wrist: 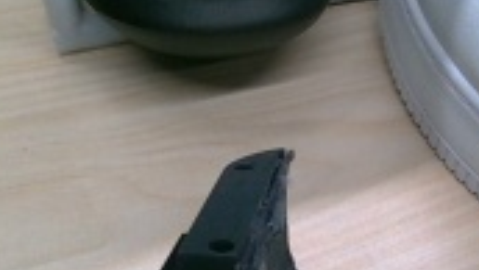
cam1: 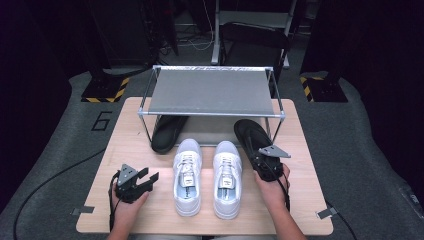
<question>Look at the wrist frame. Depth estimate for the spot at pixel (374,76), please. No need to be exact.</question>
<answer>9 inches</answer>
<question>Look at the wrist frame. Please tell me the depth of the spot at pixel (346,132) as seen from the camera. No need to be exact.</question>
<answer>8 inches</answer>
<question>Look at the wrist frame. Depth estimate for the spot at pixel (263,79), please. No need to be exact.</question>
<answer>9 inches</answer>
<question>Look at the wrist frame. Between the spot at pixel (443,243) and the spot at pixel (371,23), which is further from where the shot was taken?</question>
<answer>the spot at pixel (371,23)</answer>
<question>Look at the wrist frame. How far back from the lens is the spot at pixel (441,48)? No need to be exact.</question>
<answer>7 inches</answer>
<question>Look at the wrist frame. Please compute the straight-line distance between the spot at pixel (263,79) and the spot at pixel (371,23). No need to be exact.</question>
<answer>2 inches</answer>
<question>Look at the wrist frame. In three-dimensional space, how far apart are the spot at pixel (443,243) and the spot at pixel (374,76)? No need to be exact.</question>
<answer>3 inches</answer>
